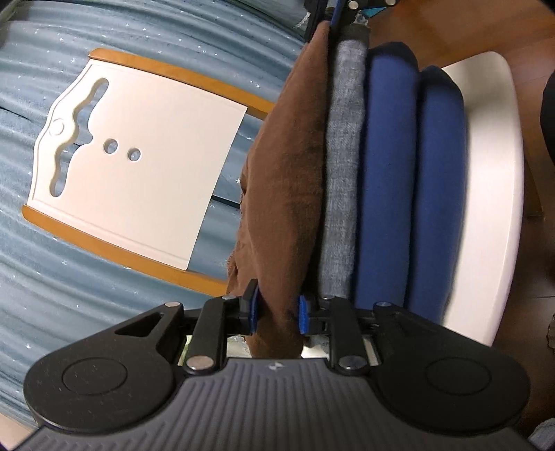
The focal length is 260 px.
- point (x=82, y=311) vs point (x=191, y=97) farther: Point (x=82, y=311)
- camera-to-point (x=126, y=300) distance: 1.26 m
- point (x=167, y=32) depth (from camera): 1.33 m
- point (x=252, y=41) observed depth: 1.67 m
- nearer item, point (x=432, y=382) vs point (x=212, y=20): Point (x=432, y=382)
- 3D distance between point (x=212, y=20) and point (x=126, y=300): 2.11 m
